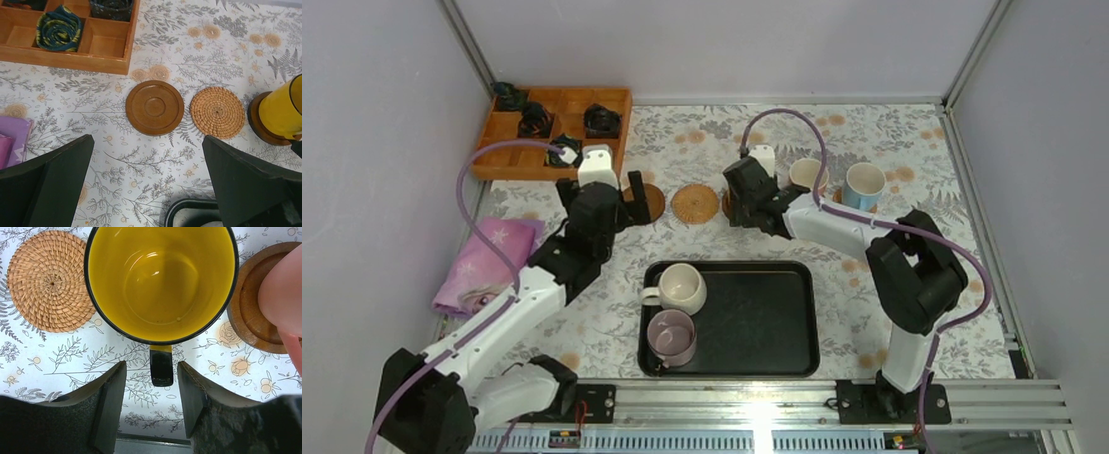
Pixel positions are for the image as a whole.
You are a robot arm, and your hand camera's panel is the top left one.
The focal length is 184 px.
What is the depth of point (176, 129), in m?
0.339
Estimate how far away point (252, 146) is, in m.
0.339
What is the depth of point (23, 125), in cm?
30.6
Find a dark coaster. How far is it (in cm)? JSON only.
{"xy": [258, 127], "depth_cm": 33.9}
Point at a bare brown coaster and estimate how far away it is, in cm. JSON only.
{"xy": [155, 108], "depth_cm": 34.4}
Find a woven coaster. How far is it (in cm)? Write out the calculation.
Pixel: (217, 112)
Endpoints: (197, 93), (237, 133)
Apparent span = sqrt((237 - 197)^2 + (133 - 93)^2) = 57 px
Physical span ≈ 10.6 cm
Distance = focal length * physical span / apparent span = 184 * 10.6 / 57 = 34.2 cm
